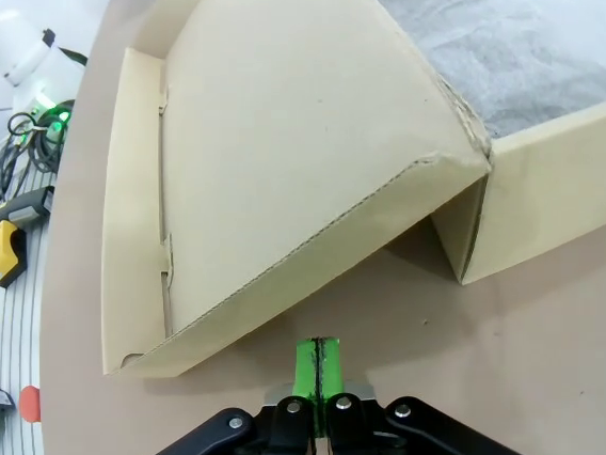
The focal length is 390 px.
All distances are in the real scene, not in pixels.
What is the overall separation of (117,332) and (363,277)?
149 mm

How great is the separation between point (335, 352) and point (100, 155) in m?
0.333

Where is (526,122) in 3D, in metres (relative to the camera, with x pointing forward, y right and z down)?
(0.148, 0.100, -0.047)

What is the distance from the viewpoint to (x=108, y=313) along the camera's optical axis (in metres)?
0.211

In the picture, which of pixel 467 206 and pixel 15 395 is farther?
pixel 15 395

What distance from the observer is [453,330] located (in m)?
0.187

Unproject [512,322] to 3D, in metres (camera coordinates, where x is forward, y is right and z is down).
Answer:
(0.178, 0.110, 0.048)

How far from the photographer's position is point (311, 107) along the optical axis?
0.514ft

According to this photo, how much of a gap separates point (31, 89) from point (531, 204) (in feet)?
2.467

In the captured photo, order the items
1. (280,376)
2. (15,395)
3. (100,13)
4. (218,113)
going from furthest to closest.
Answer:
(100,13) → (15,395) → (218,113) → (280,376)

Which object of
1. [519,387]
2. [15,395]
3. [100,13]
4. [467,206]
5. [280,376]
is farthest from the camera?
[100,13]

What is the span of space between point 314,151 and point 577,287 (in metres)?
0.160

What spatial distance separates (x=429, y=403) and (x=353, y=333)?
5.6 centimetres

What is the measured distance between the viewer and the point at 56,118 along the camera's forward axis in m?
0.572

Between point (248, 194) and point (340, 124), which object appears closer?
point (340, 124)

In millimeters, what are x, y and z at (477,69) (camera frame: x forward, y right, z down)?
(164, 85, -76)

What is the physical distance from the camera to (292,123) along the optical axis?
0.546 ft

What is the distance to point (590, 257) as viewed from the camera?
17.5 centimetres

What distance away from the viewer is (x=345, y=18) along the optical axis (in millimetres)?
146

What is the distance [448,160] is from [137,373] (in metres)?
0.197

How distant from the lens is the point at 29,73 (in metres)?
0.526

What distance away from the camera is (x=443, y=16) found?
183mm
